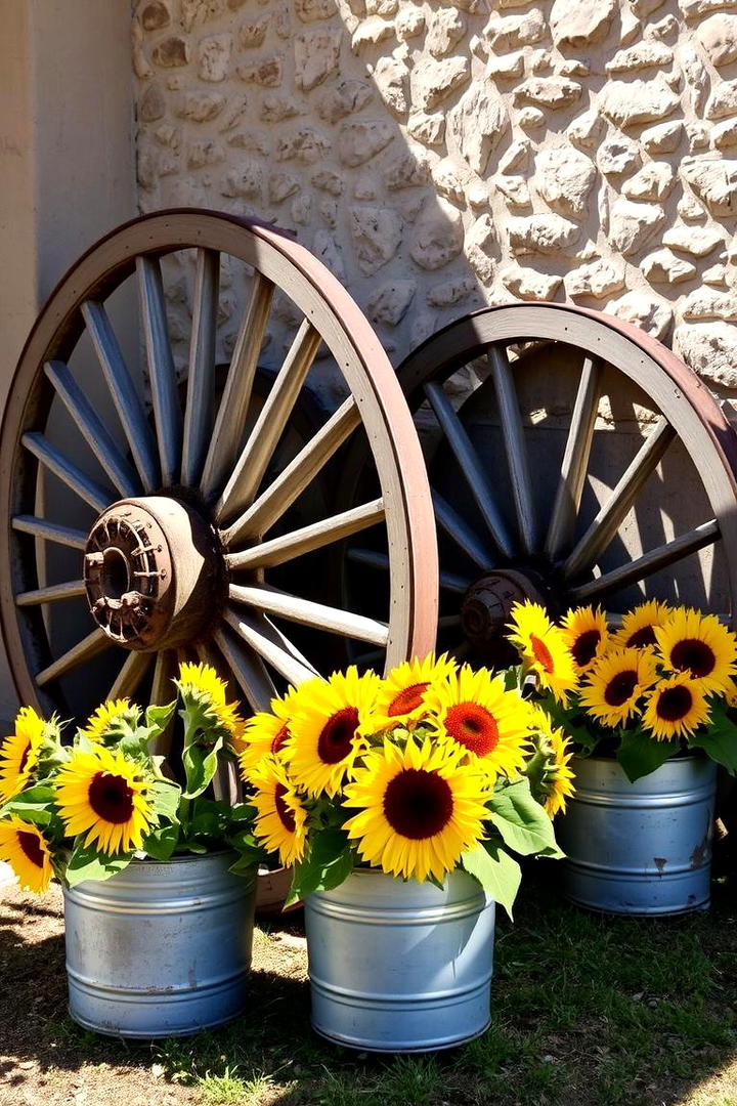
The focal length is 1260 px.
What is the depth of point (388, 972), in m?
1.97
